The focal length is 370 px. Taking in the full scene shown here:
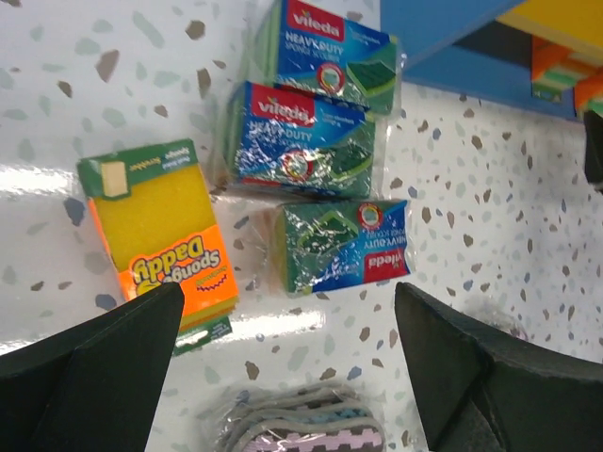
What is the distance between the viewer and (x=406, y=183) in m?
0.417

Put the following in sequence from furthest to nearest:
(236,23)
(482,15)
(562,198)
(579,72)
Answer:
1. (562,198)
2. (579,72)
3. (236,23)
4. (482,15)

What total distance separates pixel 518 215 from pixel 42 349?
0.555 metres

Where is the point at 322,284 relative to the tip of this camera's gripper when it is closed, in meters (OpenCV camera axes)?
(0.020, 0.020, 0.145)

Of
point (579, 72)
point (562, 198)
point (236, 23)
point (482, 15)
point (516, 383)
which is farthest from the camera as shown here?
point (562, 198)

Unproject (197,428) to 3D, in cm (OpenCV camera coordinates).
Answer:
(-9.5, 17.2, 31.2)

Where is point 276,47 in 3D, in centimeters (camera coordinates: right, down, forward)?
(-2.4, -14.0, 28.2)

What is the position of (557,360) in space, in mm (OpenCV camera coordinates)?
(51, 27, 74)

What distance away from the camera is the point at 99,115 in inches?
11.04

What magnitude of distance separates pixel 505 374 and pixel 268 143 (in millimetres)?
234

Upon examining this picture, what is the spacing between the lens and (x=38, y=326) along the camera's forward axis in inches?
10.34

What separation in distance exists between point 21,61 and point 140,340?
0.263m

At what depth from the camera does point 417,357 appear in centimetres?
12.0

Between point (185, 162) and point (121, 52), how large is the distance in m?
0.123

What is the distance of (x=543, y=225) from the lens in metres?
0.533

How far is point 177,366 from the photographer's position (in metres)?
0.306

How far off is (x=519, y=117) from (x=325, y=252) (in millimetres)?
397

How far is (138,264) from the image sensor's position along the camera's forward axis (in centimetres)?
23.2

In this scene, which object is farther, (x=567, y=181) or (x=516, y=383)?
(x=567, y=181)

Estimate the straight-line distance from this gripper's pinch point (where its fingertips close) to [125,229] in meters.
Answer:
0.136

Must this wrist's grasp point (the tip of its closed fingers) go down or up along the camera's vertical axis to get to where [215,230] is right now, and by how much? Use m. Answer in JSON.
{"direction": "up", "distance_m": 0.024}

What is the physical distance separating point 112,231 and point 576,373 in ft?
0.774

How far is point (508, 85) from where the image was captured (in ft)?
1.586

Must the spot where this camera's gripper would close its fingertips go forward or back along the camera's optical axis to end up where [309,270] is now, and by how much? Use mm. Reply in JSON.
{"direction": "forward", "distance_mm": 140}

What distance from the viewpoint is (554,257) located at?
21.44 inches

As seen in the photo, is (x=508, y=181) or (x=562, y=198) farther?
(x=562, y=198)
